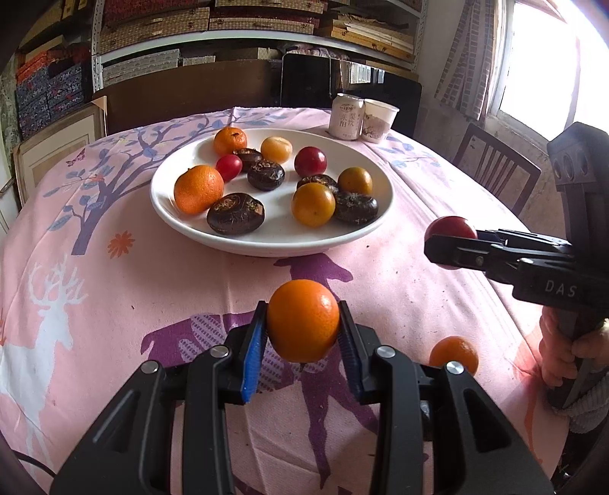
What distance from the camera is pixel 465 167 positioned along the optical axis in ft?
2.395

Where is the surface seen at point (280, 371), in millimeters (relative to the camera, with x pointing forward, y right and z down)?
(127, -12, 72)

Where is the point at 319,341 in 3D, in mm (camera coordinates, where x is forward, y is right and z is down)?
(96, 8, 39)

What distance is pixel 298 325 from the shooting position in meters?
0.096

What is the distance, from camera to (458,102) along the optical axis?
3.180 ft

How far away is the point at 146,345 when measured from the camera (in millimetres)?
120

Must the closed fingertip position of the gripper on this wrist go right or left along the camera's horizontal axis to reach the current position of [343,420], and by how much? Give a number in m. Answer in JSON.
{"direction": "right", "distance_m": 0.024}

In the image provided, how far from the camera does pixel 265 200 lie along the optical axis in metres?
0.231

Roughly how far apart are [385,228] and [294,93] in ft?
3.395

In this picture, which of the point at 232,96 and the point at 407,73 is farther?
the point at 407,73

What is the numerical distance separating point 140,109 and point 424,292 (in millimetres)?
1229

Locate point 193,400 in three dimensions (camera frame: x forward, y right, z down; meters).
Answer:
(0.053, -0.031, 0.044)

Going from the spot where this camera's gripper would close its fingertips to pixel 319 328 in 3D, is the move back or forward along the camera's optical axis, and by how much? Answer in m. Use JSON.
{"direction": "back", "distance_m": 0.034}

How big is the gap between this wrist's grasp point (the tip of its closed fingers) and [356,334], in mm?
47

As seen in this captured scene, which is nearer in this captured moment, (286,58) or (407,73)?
(286,58)

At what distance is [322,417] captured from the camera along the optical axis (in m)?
0.109

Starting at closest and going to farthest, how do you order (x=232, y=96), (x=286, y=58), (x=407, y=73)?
1. (x=286, y=58)
2. (x=232, y=96)
3. (x=407, y=73)

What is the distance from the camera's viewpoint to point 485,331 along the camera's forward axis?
15.1 cm

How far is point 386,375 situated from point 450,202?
0.321 m

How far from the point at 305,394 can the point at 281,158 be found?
0.834 ft

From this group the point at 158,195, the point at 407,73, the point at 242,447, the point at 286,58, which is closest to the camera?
the point at 242,447

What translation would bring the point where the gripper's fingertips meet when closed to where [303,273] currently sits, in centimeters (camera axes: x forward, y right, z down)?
(5.1, 0.2, -1.7)

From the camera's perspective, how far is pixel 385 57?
1019 millimetres

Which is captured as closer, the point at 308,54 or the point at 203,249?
the point at 203,249

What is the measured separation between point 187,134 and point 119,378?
42.0 centimetres

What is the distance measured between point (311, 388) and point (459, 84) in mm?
1632

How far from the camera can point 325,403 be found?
0.115m
